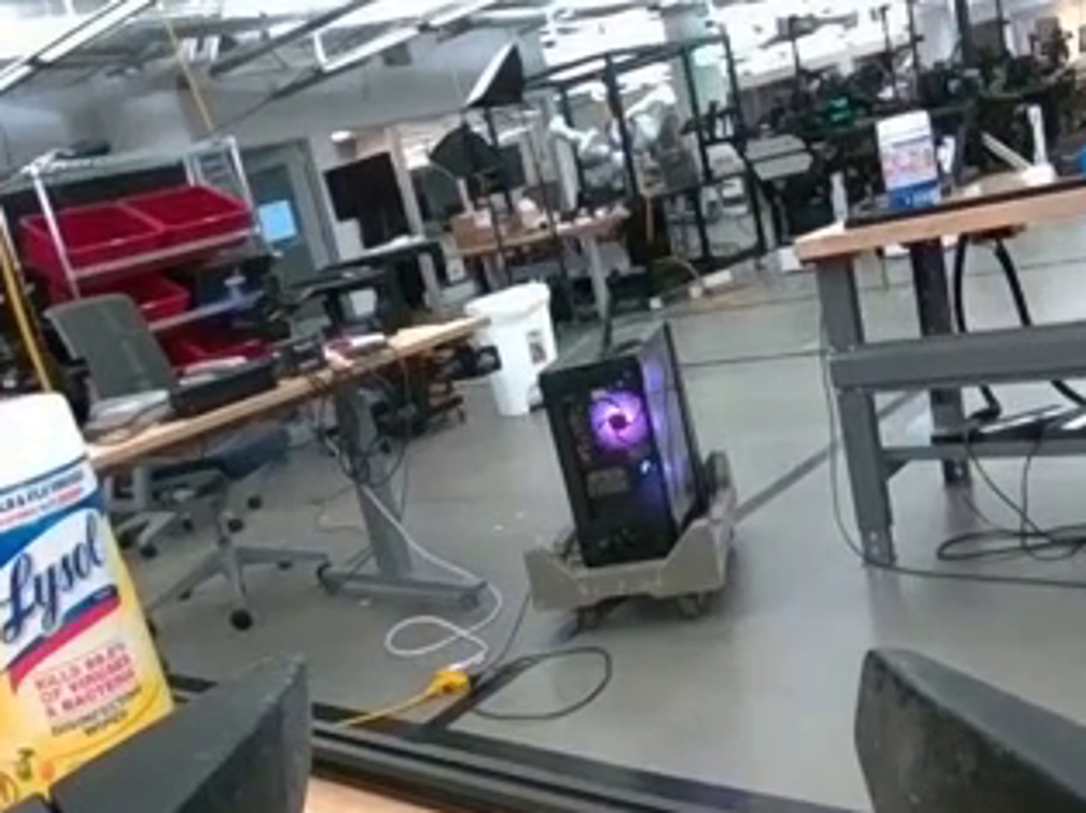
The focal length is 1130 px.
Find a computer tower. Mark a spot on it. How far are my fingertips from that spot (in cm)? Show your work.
Where the fingertips would meet: pixel (583, 698), depth ≈ 10.9 cm
Computer tower: pixel (617, 406), depth ≈ 250.7 cm
Forward = object depth − fingertip depth = 250.7 − 10.9 = 239.8 cm
Right of the fingertips ≈ 30.8 cm
Down from the fingertips ≈ -23.9 cm
Total distance = √(forward² + right² + down²) = √(239.8² + 30.8² + (-23.9)²) = 242.9 cm
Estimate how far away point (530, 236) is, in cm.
467.0
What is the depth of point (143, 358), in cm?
348.7
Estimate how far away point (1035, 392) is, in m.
2.705
